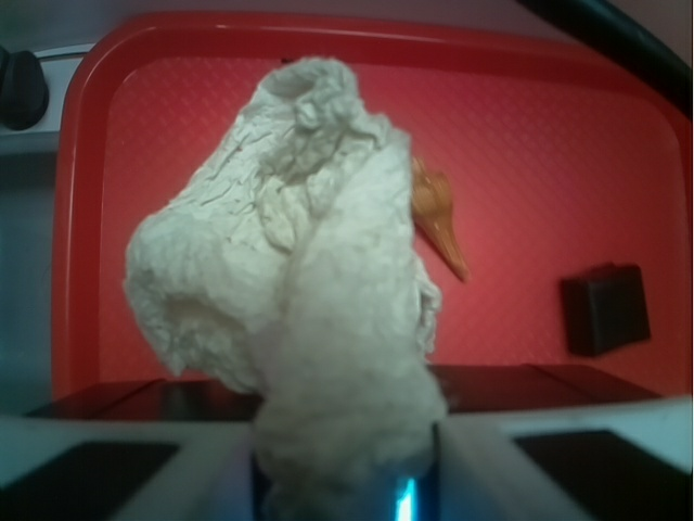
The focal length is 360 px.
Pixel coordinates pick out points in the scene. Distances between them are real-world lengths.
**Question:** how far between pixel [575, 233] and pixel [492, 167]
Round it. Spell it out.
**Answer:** seven centimetres

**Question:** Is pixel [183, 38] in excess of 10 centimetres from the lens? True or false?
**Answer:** true

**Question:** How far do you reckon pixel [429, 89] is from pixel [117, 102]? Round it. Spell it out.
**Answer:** eighteen centimetres

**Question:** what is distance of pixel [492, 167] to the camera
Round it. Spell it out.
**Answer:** twenty-one centimetres

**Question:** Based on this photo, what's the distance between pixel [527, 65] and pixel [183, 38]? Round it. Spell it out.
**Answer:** twenty-one centimetres

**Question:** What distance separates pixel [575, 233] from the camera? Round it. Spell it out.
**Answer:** twenty-two centimetres

